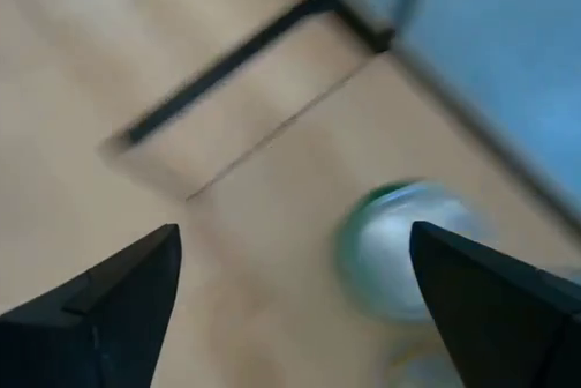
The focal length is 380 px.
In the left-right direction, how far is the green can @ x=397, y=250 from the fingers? Right 0.088 m
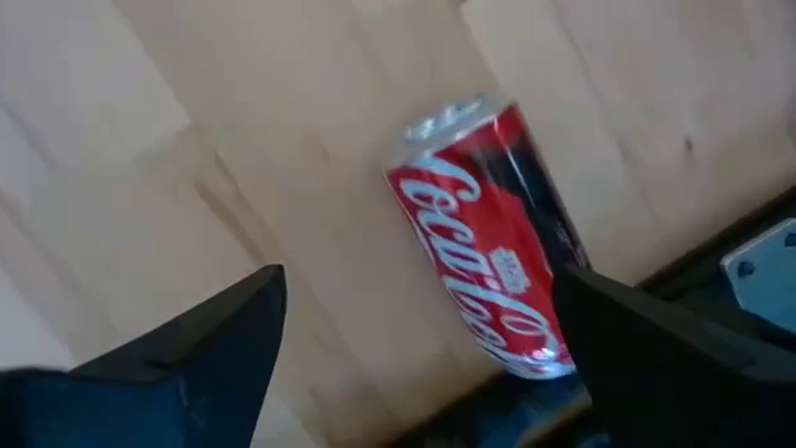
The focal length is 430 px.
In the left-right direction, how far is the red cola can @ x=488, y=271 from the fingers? Right 0.034 m
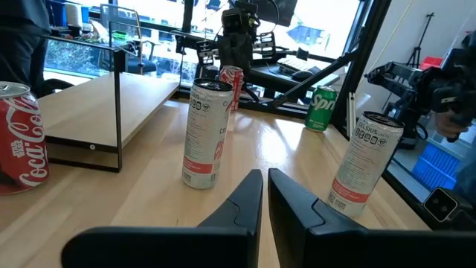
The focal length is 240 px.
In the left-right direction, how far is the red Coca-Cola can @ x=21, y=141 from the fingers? Left 0.257 m
